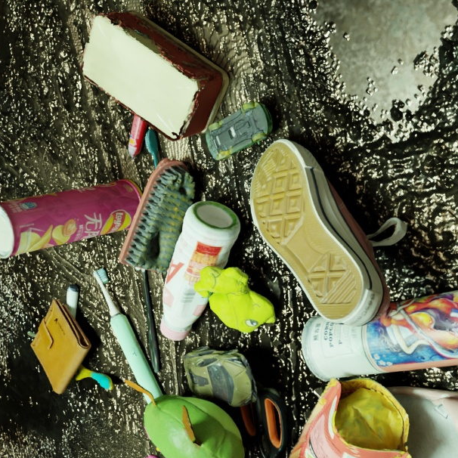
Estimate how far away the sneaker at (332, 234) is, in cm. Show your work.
Edge pixels: (250, 188), (388, 293)
True span across the line of sight ≈ 17.6 cm
Apparent span = √((388 − 250)² + (293 − 188)²) = 173 px
Focal length ≈ 690 px
Distance from the camera = focal length × true span ÷ apparent span = 690 × 17.6 ÷ 173 = 70.2 cm
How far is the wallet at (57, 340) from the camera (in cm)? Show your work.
Edge pixels: (55, 299), (60, 393)
True span across the line of sight ≈ 15.6 cm
Apparent span = √((60 − 55)² + (393 − 299)²) = 94 px
Distance from the camera = focal length × true span ÷ apparent span = 690 × 15.6 ÷ 94 = 114.5 cm
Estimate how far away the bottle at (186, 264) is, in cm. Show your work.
Edge pixels: (220, 203), (166, 338)
True span across the line of sight ≈ 18.3 cm
Apparent span = √((220 − 166)² + (338 − 203)²) = 145 px
Distance from the camera = focal length × true span ÷ apparent span = 690 × 18.3 ÷ 145 = 87.1 cm
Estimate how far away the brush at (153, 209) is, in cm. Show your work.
Edge pixels: (180, 161), (140, 269)
True span across the line of sight ≈ 14.6 cm
Apparent span = √((180 − 140)² + (269 − 161)²) = 115 px
Distance from the camera = focal length × true span ÷ apparent span = 690 × 14.6 ÷ 115 = 87.6 cm
